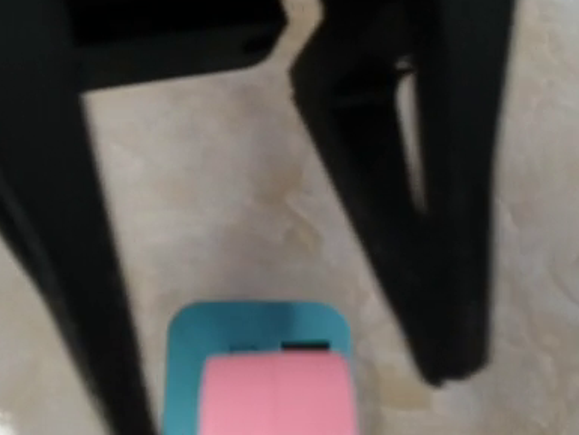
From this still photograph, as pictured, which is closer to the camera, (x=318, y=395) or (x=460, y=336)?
(x=318, y=395)

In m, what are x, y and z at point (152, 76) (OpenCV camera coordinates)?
(-0.028, -0.029, 0.153)

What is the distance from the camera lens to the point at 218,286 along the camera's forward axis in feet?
0.796

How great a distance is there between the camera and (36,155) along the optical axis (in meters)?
0.089

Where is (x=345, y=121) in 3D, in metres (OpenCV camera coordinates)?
(0.011, -0.018, 0.146)

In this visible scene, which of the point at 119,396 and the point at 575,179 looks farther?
the point at 575,179

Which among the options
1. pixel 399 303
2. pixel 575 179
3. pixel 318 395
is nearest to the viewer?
pixel 318 395

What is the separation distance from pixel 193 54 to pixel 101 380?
0.076m

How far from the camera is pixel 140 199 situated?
10.29 inches

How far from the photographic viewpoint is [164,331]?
0.231 m

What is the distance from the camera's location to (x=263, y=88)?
298 mm

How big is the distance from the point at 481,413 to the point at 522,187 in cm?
9.3

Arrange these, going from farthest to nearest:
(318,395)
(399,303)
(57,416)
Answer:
(57,416)
(399,303)
(318,395)

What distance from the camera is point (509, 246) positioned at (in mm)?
260

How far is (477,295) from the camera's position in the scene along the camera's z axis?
11.4 cm

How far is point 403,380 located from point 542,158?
11.1 cm

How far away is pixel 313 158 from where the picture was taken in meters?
0.277

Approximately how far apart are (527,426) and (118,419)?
159mm

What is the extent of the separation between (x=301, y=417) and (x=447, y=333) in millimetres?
45

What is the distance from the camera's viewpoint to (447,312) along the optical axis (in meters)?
0.117

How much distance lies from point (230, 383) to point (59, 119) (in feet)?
0.123

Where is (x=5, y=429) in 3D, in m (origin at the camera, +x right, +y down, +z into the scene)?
(-0.082, 0.061, 0.208)

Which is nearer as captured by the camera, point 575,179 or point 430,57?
point 430,57
